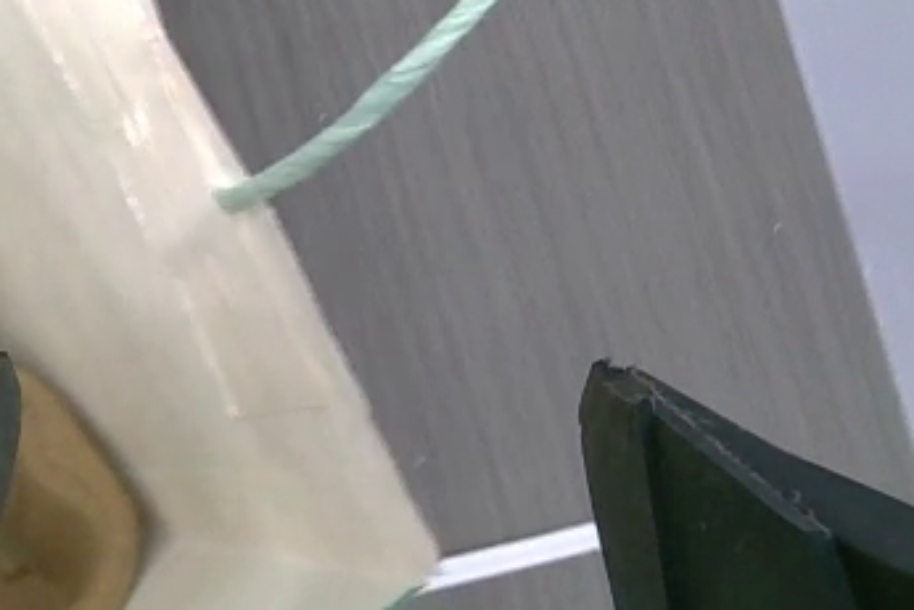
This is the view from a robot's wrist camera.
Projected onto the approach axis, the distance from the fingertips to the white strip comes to 0.12m.
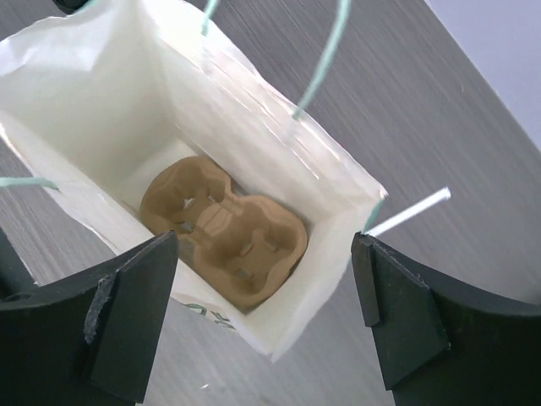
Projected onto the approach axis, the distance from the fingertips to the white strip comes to 0.24m.
